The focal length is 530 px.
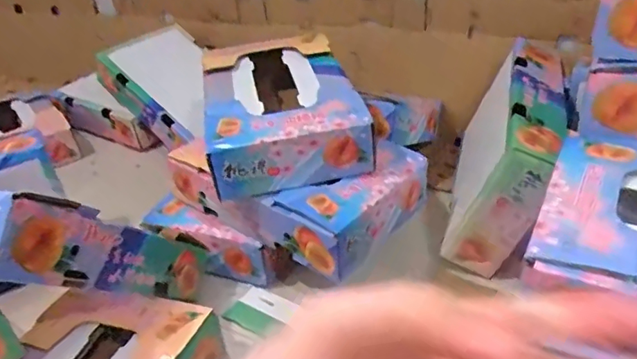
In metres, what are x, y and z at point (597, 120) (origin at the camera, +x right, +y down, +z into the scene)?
(0.351, -0.075, 0.665)

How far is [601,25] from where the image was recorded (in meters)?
0.623

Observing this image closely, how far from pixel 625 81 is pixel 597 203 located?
0.567 feet

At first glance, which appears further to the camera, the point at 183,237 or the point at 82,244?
the point at 183,237

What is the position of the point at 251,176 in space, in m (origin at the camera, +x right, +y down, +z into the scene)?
(-0.102, -0.005, 0.804)

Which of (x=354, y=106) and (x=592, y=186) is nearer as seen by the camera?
(x=592, y=186)

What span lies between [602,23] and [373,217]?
39.4 cm

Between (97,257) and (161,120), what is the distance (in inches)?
24.72

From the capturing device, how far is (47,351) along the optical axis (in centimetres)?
72.0

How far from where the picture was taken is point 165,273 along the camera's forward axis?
82.2 centimetres

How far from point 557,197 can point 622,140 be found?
160 mm

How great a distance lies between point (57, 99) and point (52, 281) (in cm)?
87.7

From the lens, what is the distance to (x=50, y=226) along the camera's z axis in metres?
0.606

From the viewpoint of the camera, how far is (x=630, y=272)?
46.3 cm

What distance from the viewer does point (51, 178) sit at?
3.100 feet

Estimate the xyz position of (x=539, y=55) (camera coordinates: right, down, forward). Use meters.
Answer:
(0.410, -0.231, 0.982)

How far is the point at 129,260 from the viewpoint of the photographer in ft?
2.415

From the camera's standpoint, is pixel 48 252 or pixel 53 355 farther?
pixel 53 355

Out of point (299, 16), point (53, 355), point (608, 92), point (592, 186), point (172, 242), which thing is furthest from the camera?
point (299, 16)

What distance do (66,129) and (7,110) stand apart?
0.958 ft

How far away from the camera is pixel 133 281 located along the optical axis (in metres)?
0.750

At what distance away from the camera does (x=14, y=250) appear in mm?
583

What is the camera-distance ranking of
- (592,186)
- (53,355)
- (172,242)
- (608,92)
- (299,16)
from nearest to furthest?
(592,186), (608,92), (53,355), (172,242), (299,16)
